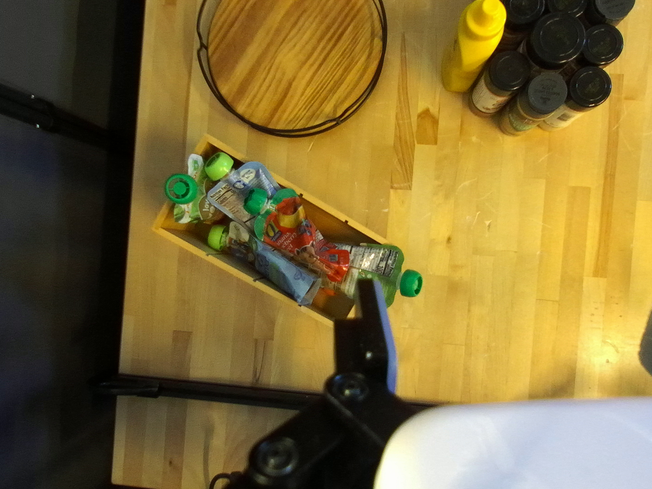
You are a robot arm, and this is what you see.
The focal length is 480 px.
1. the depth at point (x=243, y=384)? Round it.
Point (x=243, y=384) appears at a camera distance of 66 centimeters.
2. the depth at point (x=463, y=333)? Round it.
Point (x=463, y=333) appears at a camera distance of 63 centimeters.
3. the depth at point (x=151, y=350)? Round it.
Point (x=151, y=350) appears at a camera distance of 67 centimeters.
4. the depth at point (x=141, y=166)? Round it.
Point (x=141, y=166) appears at a camera distance of 67 centimeters.
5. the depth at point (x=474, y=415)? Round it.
Point (x=474, y=415) appears at a camera distance of 8 centimeters.
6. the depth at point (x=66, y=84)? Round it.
Point (x=66, y=84) appears at a camera distance of 77 centimeters.
